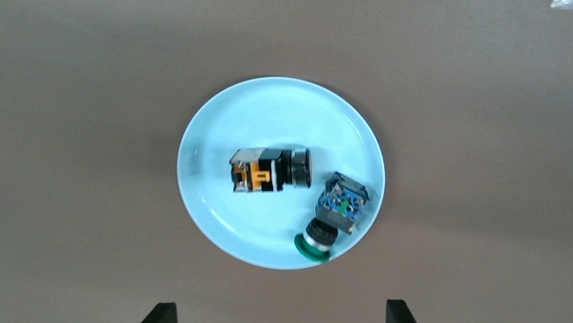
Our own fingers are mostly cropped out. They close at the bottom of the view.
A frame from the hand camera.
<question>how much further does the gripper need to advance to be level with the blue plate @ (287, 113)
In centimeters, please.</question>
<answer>Approximately 16.6 cm</answer>
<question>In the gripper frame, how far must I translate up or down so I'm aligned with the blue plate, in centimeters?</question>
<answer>Up 9.8 cm</answer>
